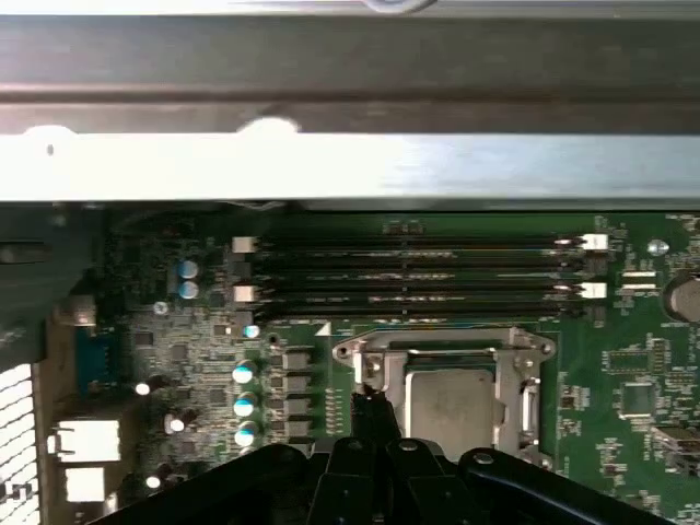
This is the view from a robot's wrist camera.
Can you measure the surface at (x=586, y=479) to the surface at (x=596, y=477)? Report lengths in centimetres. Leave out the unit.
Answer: 0.5
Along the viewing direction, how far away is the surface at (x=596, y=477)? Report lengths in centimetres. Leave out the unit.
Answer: 20.9
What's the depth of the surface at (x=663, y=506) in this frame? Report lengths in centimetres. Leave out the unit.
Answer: 21.1
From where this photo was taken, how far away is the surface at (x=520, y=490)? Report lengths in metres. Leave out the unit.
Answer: 0.094
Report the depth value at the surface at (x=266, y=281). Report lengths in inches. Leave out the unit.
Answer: 7.6
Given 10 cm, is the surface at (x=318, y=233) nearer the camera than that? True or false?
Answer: False.
